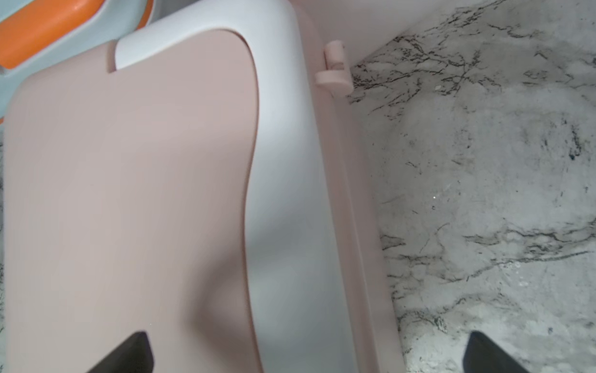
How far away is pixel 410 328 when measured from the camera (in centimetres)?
23.1

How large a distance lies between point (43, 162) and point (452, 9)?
0.273 m

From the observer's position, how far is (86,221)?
0.134 meters

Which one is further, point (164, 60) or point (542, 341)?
point (542, 341)

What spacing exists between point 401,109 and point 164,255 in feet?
0.641

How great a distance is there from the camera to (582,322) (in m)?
0.198

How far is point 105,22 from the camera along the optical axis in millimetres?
156

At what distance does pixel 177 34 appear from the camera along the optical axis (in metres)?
0.124

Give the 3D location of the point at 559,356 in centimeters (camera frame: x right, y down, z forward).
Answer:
(16.4, 9.9, 20.1)

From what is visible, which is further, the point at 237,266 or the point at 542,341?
the point at 542,341

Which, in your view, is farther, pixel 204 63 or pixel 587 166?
pixel 587 166

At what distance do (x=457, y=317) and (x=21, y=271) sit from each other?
0.807 feet

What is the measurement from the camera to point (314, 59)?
119 mm

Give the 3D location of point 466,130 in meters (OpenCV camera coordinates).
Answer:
(0.122, -0.038, 0.227)

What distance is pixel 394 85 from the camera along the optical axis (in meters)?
0.247

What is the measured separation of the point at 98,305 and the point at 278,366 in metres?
0.076

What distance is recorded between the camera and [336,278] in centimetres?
10.0

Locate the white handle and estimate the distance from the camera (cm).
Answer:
(289, 190), 10.4 cm
